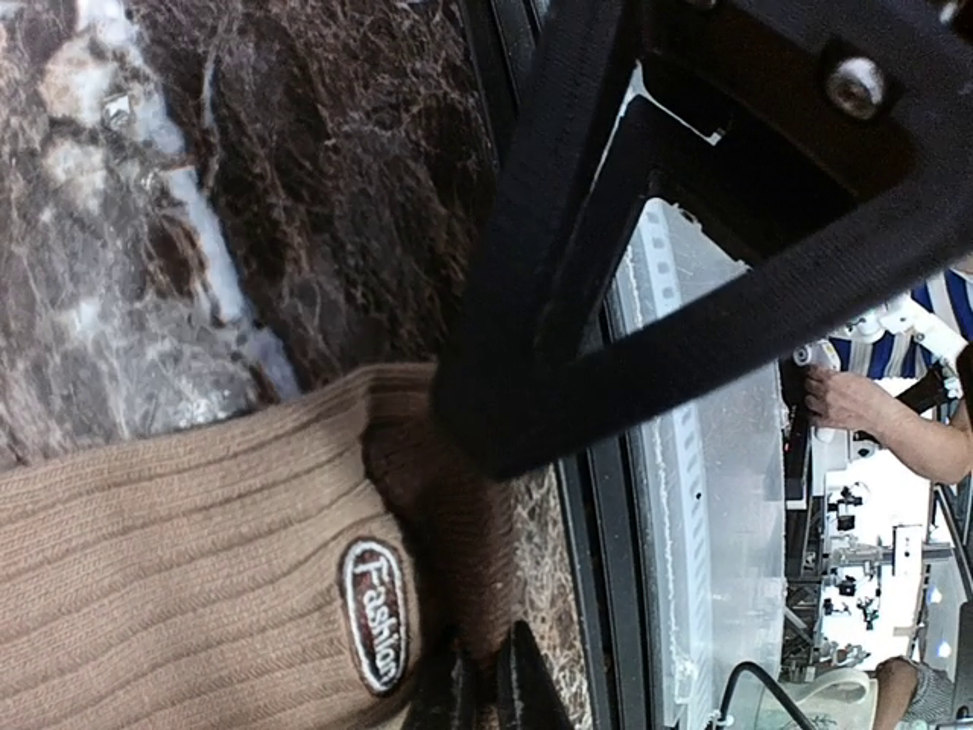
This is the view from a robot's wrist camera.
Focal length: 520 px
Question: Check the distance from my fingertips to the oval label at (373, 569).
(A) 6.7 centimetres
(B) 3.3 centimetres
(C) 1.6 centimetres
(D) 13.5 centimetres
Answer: B

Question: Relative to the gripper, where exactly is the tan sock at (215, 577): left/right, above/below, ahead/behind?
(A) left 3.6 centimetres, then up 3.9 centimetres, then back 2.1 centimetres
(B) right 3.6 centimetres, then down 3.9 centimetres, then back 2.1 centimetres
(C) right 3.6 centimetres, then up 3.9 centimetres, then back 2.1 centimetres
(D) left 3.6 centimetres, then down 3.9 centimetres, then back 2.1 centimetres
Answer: A

